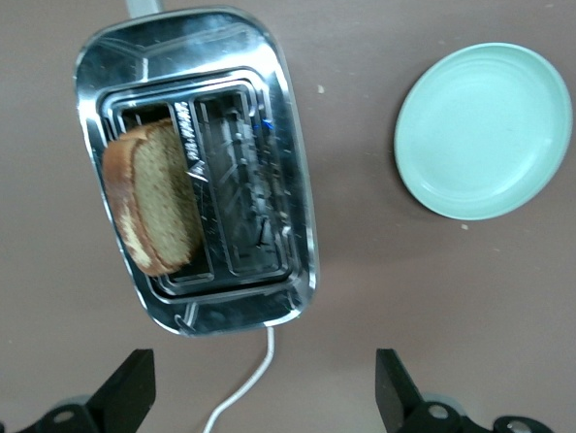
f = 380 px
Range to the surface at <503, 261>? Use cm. 49.9
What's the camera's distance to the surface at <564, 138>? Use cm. 42.6
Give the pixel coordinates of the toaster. <198, 166>
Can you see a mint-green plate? Yes.
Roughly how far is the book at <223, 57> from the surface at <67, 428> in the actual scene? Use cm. No book in view.
